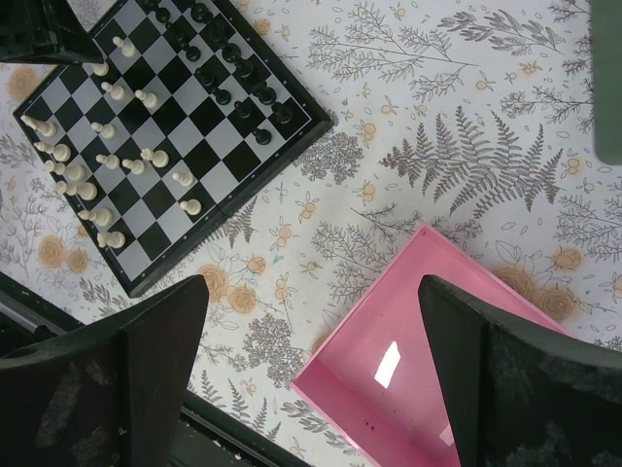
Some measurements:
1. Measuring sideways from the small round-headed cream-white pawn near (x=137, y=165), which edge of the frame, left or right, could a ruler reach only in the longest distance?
right
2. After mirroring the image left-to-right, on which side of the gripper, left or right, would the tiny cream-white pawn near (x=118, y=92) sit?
right
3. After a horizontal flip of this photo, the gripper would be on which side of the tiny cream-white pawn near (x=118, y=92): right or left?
left
